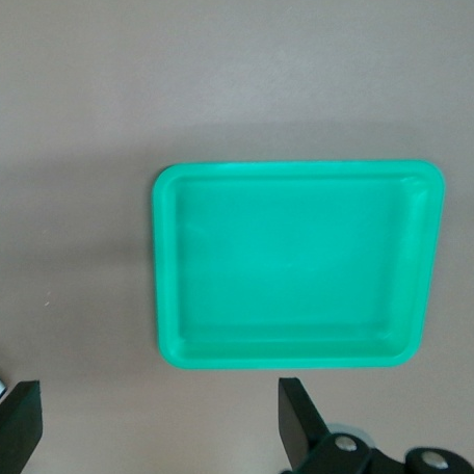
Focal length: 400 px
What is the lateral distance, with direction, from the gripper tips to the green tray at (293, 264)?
right 149mm
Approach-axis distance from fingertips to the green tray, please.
345mm
